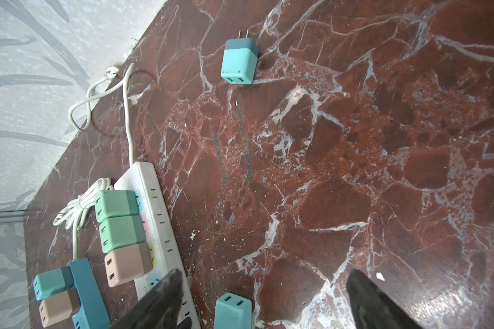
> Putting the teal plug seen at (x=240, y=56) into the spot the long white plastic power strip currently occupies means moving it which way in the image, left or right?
left
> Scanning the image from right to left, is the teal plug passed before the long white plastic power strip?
yes
